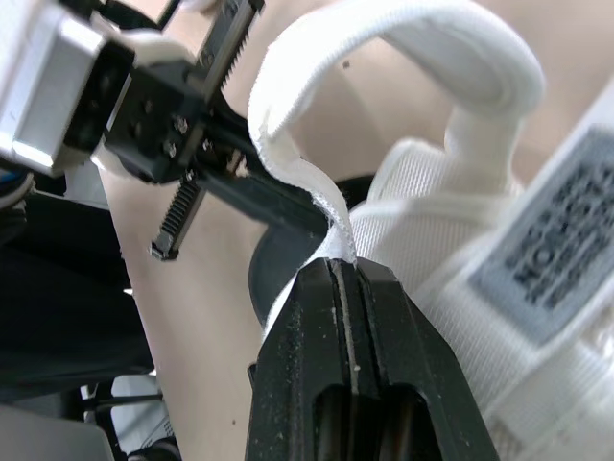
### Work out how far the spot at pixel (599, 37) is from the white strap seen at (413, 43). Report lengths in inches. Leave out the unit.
3.3

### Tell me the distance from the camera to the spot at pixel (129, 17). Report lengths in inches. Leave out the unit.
6.4

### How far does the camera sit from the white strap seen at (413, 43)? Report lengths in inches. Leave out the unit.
3.2

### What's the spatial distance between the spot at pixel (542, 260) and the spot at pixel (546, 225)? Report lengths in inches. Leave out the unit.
0.4

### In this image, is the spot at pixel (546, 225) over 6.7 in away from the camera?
no

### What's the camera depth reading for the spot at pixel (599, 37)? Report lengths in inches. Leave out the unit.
4.7

